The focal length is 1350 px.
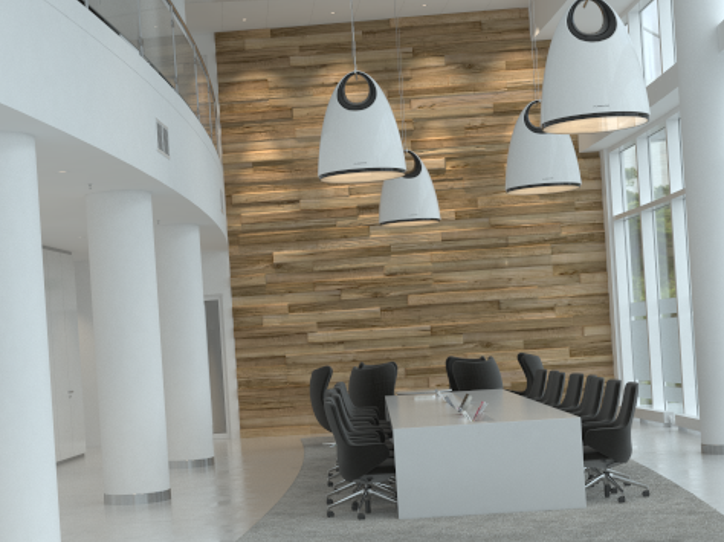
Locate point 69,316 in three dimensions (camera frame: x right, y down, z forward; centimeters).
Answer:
(-434, 68, 1999)

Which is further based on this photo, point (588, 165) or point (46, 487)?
point (588, 165)

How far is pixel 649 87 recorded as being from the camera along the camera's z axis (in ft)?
59.0

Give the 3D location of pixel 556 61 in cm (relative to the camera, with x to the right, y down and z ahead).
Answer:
(155, -166, 1095)

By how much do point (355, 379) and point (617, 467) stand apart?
510cm

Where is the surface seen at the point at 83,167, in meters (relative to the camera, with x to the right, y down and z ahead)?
(-2.39, -0.89, 11.60)

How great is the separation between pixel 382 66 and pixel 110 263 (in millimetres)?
10035

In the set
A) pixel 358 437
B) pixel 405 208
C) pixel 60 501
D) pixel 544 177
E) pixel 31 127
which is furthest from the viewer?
pixel 405 208

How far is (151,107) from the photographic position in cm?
1275

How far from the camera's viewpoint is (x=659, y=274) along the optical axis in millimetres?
20046

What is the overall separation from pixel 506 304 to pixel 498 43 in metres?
4.24

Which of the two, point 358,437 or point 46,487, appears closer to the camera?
point 46,487

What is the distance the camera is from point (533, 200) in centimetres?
2216

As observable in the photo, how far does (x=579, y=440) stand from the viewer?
1081 cm

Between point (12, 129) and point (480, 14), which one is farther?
point (480, 14)

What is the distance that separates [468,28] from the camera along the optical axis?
22356mm

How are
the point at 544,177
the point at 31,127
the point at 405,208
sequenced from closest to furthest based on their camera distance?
the point at 31,127 < the point at 544,177 < the point at 405,208

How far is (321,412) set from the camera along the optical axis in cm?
1893

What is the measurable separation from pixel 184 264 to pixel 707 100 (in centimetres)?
667

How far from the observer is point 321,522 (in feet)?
35.5

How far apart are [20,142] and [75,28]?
1.13 m

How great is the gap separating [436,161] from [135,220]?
9.57m

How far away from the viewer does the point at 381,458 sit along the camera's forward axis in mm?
10955
